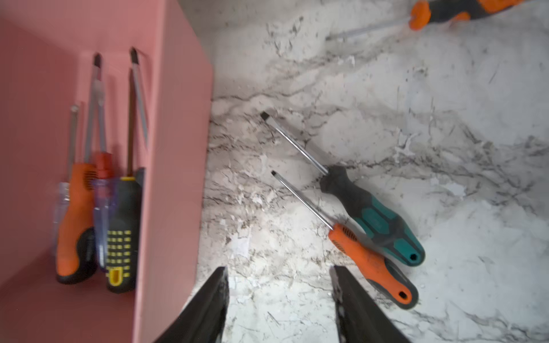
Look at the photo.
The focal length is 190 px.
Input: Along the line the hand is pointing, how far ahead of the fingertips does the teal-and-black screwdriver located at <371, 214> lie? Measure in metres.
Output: 0.061
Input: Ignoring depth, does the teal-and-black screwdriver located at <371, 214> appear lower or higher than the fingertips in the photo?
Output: Higher.
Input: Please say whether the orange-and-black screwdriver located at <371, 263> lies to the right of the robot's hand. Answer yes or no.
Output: Yes.
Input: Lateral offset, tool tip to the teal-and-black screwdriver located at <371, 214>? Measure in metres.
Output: 0.075 to the right
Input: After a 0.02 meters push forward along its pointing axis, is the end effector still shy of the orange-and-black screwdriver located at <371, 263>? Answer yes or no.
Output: Yes.
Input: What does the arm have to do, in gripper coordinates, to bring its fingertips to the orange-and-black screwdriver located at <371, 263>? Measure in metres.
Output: 0.078 to the right / 0.046 down / 0.048 forward
